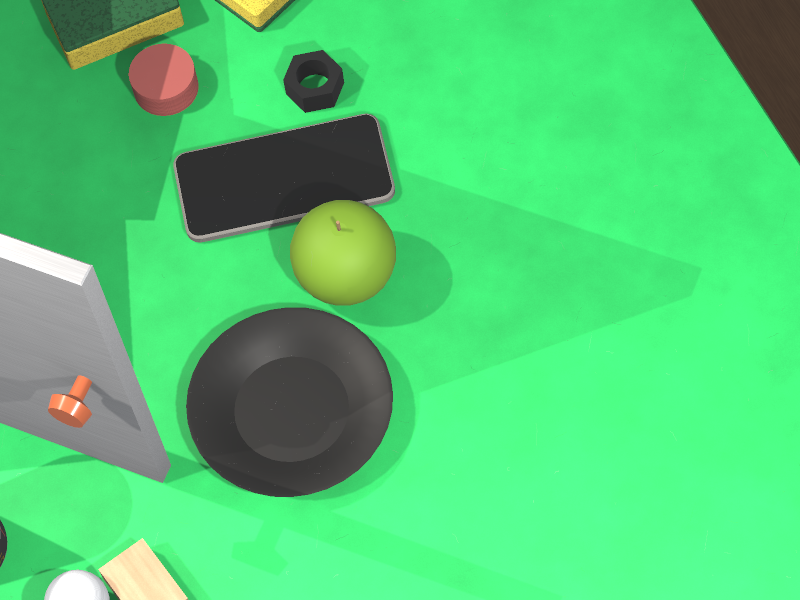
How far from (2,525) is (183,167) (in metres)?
0.299

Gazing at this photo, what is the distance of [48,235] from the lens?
1607 mm

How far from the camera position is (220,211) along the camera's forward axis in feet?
5.245

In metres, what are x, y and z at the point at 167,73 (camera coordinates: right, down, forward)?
(-0.172, -0.168, 1.637)

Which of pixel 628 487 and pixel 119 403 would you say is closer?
pixel 119 403

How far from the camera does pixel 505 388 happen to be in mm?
1532

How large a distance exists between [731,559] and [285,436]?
1.028ft

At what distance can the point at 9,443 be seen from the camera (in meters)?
1.535

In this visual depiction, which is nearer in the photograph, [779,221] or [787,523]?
[787,523]

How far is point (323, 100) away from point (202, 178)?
107 mm

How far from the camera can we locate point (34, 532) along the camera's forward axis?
1504 mm

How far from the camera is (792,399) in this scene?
1516 mm

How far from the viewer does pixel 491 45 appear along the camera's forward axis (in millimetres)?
1659

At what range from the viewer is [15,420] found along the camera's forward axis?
1.520m

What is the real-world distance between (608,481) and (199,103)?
0.425 m

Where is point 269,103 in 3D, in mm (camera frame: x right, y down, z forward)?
(-97, -146, 1647)

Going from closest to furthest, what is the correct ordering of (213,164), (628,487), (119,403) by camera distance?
(119,403)
(628,487)
(213,164)

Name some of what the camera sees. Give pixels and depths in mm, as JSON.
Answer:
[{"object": "cylinder", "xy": [163, 79], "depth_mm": 1635}, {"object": "plate", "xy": [289, 402], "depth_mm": 1532}]
